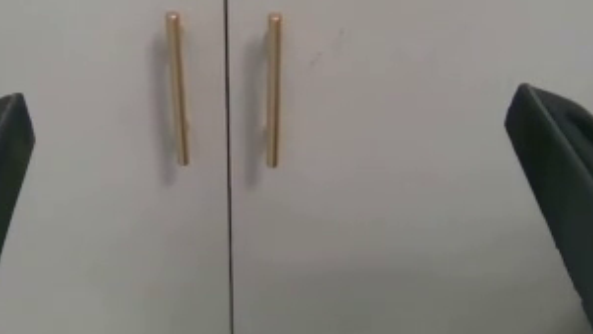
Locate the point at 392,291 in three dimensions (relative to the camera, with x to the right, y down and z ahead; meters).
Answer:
(0.098, 0.129, 0.696)

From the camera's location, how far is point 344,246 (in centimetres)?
65.1

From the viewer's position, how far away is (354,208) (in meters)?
0.620

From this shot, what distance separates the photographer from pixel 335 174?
594 mm

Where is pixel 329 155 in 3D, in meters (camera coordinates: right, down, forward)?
(0.027, -0.011, 0.579)

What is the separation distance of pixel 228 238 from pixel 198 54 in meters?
0.205

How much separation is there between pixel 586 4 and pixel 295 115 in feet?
0.774

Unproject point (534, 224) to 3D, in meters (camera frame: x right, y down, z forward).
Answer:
(0.224, 0.054, 0.643)

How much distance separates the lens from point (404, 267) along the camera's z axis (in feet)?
2.214

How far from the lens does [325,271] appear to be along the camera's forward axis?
0.672m

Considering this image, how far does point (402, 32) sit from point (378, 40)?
19mm

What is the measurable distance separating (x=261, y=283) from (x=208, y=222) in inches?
3.99

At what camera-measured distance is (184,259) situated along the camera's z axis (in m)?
0.654

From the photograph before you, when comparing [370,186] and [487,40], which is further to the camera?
[370,186]

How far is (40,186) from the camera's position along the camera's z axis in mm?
584

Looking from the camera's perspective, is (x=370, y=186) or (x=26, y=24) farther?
(x=370, y=186)

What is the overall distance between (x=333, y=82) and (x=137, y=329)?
1.233 feet

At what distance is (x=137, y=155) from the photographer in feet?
1.864

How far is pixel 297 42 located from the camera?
0.508m

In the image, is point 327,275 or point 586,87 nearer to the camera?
point 586,87

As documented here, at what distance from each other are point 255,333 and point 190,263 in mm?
129
